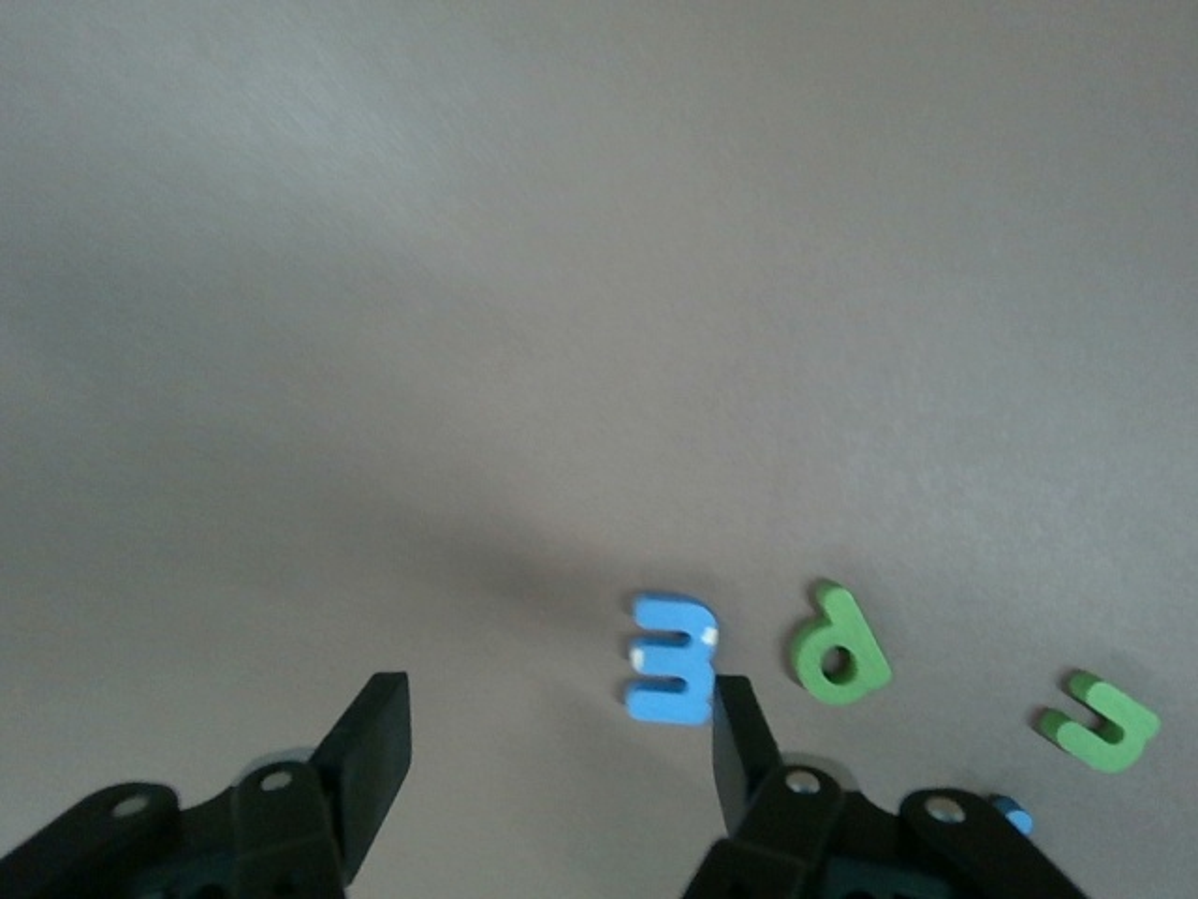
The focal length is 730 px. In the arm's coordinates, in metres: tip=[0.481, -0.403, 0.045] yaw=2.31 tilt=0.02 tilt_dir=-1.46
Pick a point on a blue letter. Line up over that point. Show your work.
Blue letter: at (671, 662)
Where the gripper would land: (573, 652)
Gap right in the picture ≈ 0.029 m
Gap up in the picture ≈ -0.001 m
Picture right, in the arm's axes = (cos(yaw), sin(yaw)) = (cos(2.31), sin(2.31)) = (-0.674, 0.739)
Picture up, in the arm's axes = (-sin(yaw), cos(yaw)) = (-0.739, -0.674)
Move = gap right · picture right + gap up · picture up = 0.029 · (-0.674, 0.739) + (-0.001) · (-0.739, -0.674) = (-0.019, 0.022) m
New position = tip + move = (0.481, -0.403) + (-0.019, 0.022) = (0.462, -0.381) m
Distance to move = √((-0.019)² + 0.022²) = 0.029 m
Lined up to begin with (within 0.02 m)? 0.029 ≥ 0.02, so no
